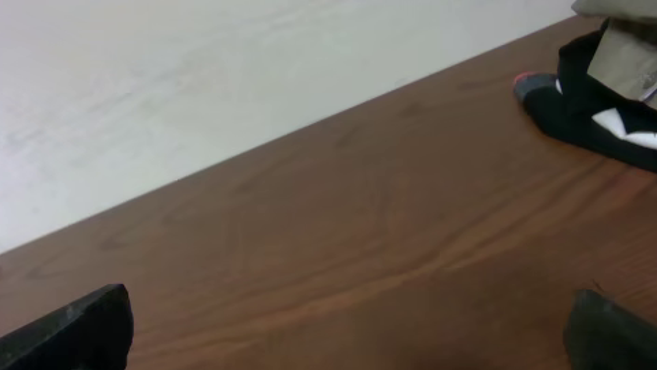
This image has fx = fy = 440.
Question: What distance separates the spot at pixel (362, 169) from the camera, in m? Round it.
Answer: about 0.47 meters

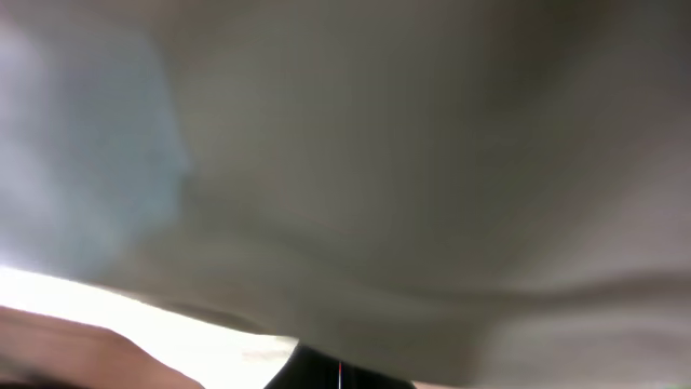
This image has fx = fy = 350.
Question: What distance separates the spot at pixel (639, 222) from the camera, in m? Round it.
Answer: about 0.07 meters

